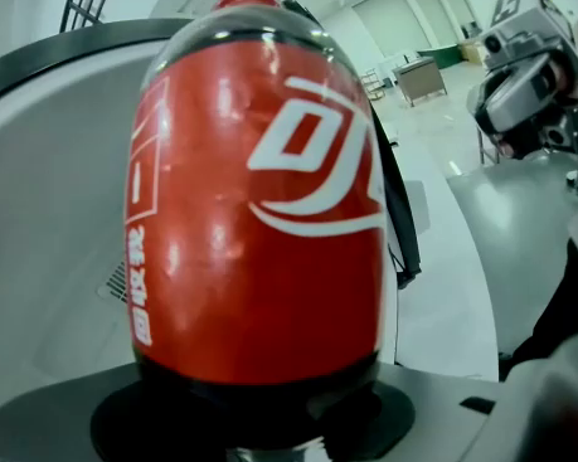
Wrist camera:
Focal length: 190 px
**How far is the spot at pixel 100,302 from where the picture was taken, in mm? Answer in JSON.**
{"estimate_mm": 140}

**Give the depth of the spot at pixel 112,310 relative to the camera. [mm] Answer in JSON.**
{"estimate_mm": 149}

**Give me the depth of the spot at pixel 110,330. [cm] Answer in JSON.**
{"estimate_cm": 13.9}

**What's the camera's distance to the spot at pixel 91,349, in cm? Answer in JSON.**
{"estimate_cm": 11.4}

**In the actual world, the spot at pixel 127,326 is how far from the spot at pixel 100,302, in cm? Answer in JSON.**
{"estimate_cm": 4.4}

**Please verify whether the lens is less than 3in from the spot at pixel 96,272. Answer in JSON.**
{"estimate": false}

